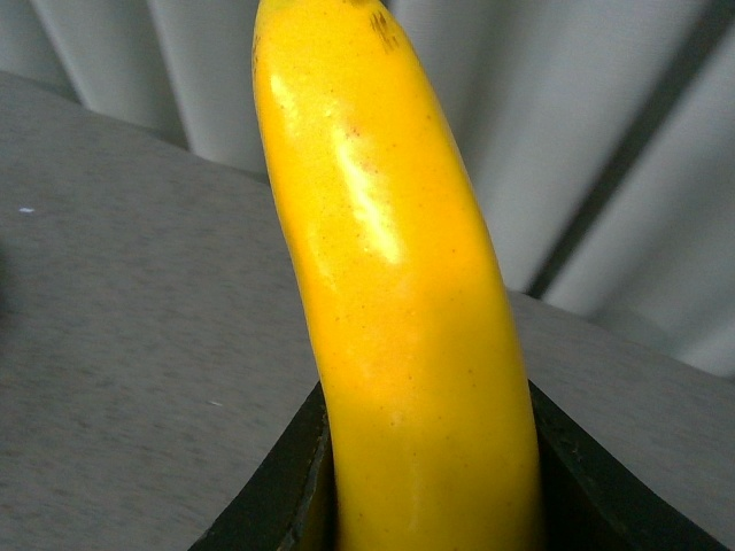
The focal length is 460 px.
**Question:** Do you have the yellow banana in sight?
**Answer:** yes

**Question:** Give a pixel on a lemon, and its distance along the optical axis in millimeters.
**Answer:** I can't answer that: there isn't a lemon in the photo.

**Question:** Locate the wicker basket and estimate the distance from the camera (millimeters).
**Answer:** The camera can't see the wicker basket from here.

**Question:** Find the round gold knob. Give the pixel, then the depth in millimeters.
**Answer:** This image doesn't seem to have a round gold knob in it.

